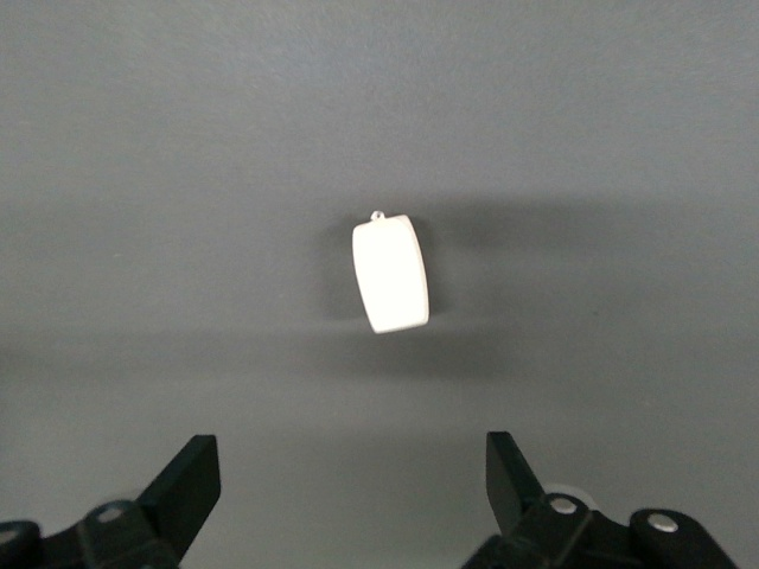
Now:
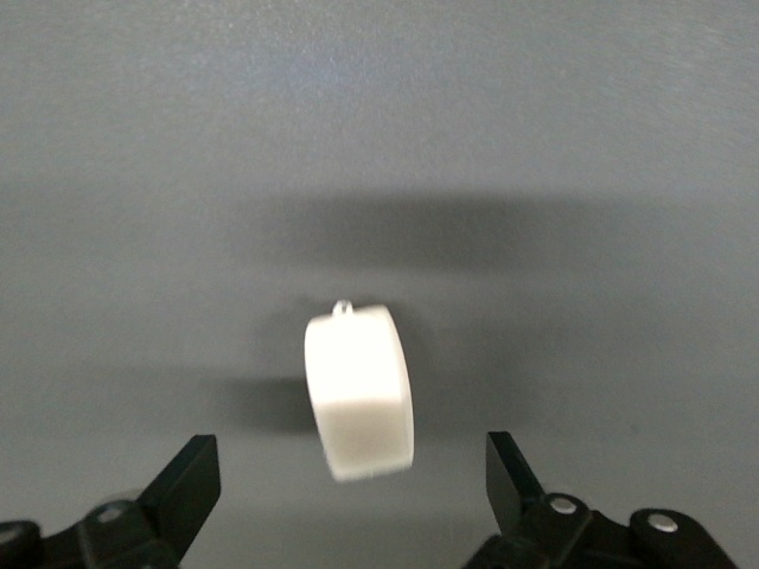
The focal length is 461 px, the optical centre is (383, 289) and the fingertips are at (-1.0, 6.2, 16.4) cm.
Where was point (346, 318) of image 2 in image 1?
[380, 221]
